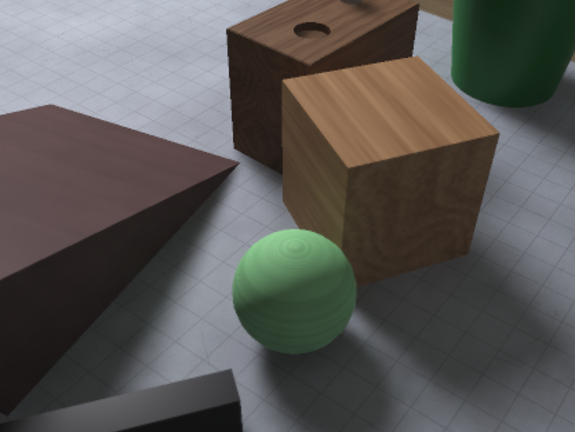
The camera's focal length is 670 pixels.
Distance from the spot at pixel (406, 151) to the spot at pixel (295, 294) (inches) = 2.5 inches
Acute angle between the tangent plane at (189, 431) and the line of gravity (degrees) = 0°
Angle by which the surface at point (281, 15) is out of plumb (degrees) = 90°
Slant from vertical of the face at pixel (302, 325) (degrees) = 16°
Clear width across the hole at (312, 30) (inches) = 0.6 inches
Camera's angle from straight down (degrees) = 49°
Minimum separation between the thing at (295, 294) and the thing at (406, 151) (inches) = 0.2 inches
